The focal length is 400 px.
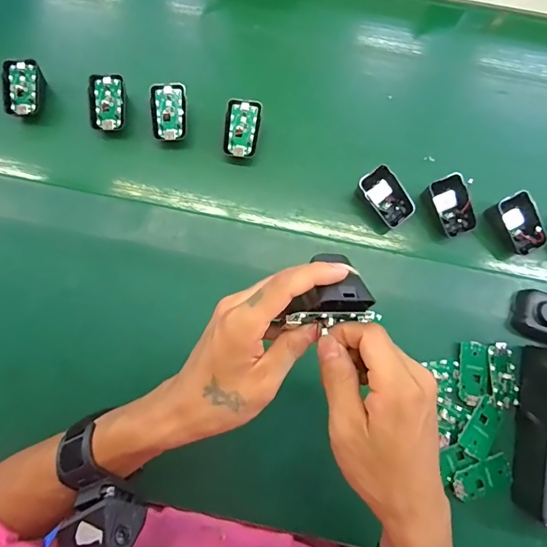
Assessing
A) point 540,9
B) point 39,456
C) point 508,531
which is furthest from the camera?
point 540,9

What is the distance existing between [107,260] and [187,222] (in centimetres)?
11.7

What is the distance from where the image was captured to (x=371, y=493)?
26.5 cm

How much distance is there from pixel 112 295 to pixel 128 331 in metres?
0.05

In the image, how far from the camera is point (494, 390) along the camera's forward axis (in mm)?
454

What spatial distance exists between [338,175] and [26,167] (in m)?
0.49

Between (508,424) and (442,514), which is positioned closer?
(442,514)

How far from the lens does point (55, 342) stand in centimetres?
47.7

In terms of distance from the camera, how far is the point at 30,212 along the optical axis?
1.610ft

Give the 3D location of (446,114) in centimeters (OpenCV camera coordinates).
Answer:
(28.1, -26.5, 63.2)

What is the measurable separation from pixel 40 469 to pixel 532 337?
48.0 cm

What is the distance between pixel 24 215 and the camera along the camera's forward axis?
0.49m

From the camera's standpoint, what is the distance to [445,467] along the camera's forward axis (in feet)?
1.46

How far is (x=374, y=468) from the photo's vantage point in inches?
10.25

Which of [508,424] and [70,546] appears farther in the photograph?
[508,424]

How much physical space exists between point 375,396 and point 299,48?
590 mm

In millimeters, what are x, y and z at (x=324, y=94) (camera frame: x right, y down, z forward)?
(90, -321, 672)

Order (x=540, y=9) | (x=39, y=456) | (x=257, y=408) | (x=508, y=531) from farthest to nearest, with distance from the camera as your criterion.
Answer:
1. (x=540, y=9)
2. (x=508, y=531)
3. (x=39, y=456)
4. (x=257, y=408)

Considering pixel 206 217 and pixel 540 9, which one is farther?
pixel 540 9

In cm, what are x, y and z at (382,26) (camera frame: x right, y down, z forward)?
(17.7, -40.9, 61.2)

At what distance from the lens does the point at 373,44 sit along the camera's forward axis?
0.62 m

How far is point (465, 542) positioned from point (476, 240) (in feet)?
1.03

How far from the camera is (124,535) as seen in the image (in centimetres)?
28.7
